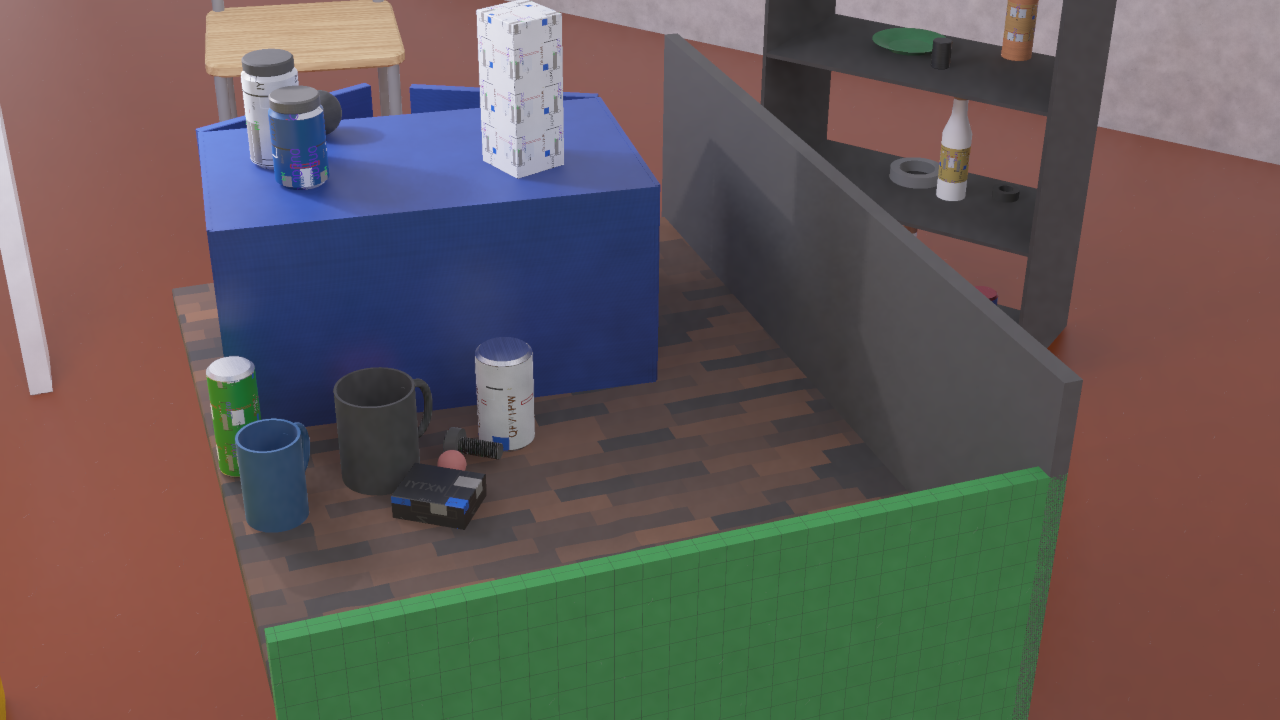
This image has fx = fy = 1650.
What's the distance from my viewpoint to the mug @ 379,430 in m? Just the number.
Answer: 1.81
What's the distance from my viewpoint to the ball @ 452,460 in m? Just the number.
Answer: 1.86
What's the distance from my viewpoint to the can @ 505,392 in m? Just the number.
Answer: 1.89
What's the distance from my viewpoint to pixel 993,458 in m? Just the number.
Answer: 1.67
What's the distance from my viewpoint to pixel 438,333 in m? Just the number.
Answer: 1.96
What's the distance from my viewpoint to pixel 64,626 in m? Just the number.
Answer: 2.66
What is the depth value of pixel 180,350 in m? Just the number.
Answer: 3.45
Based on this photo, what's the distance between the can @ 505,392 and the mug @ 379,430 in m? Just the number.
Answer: 0.16
